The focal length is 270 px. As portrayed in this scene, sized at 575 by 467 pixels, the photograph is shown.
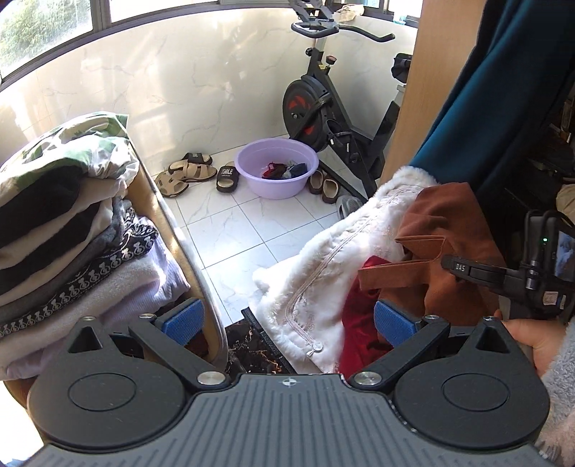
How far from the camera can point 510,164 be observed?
0.42 m

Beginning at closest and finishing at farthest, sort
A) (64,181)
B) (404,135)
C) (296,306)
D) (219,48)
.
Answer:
(64,181) < (296,306) < (404,135) < (219,48)

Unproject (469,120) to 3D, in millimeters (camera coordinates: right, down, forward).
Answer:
(369, -233, 412)

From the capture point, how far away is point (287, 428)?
4.4 centimetres

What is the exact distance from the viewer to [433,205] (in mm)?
469

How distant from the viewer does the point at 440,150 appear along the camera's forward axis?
52.0cm

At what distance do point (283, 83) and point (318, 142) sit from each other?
55.6 centimetres

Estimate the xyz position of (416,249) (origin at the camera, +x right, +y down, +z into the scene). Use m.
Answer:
(0.210, 0.023, 0.402)

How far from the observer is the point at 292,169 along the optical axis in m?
1.52

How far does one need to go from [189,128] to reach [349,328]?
1573 mm

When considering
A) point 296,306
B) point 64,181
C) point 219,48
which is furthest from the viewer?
point 219,48

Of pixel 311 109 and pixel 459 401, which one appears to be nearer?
pixel 459 401

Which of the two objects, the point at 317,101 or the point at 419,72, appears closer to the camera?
the point at 419,72

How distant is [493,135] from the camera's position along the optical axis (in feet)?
1.30

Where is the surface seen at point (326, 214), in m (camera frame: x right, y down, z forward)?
(0.202, -0.111, 1.403)

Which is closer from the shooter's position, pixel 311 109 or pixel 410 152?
pixel 410 152

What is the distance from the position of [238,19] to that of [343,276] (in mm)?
1548

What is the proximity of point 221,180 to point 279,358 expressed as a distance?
1231mm

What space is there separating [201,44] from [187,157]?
2.469ft

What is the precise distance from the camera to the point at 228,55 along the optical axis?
130.2 cm

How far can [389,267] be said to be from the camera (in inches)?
14.90

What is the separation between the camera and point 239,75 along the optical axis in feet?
4.71

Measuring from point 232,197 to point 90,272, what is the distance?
3.791 ft
